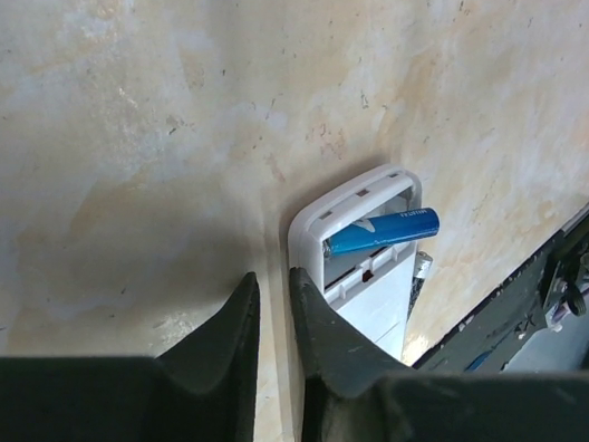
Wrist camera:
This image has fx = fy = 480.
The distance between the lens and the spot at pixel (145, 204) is 11.3 cm.
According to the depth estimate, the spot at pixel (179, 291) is 13.2 cm from the camera.
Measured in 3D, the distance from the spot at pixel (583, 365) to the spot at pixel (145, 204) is 90.4 cm.
